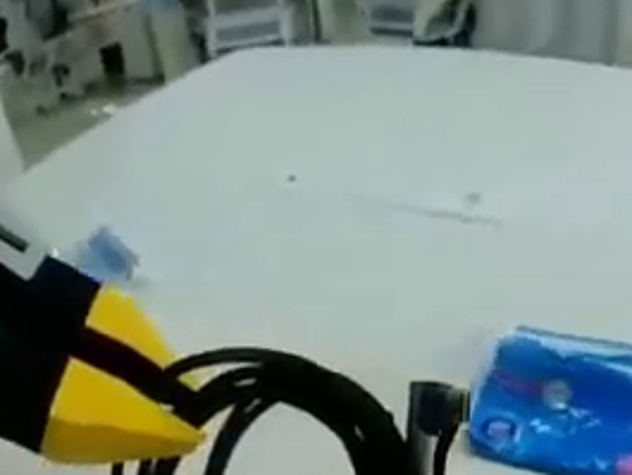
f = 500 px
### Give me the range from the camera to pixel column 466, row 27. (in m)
about 2.710 m

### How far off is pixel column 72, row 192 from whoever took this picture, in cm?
about 63.9 cm

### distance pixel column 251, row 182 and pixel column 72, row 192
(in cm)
about 27.5 cm

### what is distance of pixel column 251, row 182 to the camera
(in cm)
about 56.4 cm

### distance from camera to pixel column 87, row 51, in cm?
about 439.4 cm

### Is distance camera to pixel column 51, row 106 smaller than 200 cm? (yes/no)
no

